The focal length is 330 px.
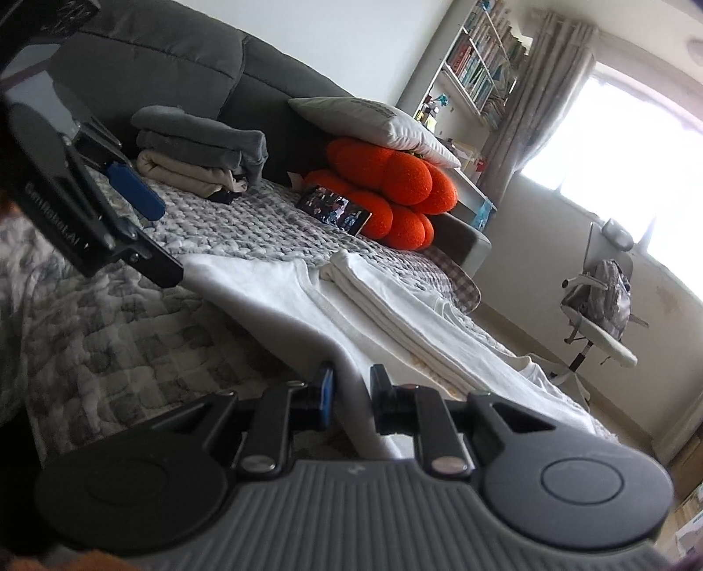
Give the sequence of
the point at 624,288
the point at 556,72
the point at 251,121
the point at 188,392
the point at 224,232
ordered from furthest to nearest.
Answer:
the point at 556,72 → the point at 624,288 → the point at 251,121 → the point at 224,232 → the point at 188,392

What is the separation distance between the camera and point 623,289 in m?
1.354

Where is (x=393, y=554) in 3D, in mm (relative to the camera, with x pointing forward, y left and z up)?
(35, -6, -38)

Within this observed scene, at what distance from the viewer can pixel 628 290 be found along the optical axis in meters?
1.382

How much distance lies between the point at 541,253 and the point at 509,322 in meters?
0.560

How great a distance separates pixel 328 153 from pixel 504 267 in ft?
6.052

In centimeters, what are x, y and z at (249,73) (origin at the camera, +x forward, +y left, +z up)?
(72.5, 28.7, 60.4)

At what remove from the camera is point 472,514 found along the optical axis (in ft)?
0.136

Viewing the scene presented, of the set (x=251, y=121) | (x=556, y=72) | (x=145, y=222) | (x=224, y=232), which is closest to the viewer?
(x=145, y=222)

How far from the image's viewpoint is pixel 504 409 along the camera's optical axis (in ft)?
0.251

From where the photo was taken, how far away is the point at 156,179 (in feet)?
1.574

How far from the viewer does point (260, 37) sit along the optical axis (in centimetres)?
81.7

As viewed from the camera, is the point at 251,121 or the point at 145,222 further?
the point at 251,121

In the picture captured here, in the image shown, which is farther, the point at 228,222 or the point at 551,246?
the point at 551,246

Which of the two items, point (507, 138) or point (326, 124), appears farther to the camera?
point (507, 138)

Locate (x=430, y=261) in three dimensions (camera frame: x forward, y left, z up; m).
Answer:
(0.914, -0.222, 0.087)

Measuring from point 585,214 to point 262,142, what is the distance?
227.7 centimetres

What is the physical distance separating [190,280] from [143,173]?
1.539ft

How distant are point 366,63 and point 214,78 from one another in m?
0.843

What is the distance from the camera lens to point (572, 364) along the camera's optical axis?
1559 millimetres

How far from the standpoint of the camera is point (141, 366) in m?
0.147

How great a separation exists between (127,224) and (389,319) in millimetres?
233

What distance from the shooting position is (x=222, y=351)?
186 mm
